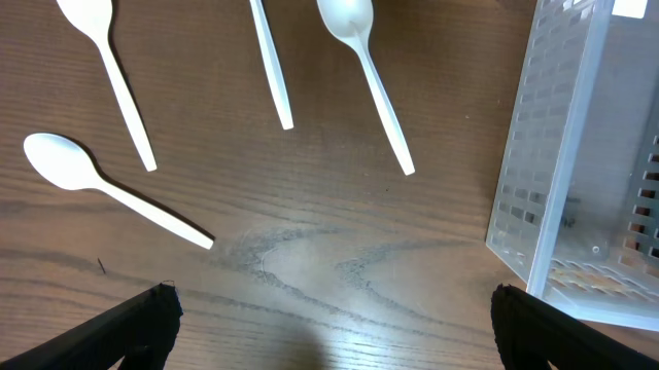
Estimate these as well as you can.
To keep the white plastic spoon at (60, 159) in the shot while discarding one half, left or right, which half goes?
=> right
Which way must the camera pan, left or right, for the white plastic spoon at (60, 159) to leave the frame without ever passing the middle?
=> right
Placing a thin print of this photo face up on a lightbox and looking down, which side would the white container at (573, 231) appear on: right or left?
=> right
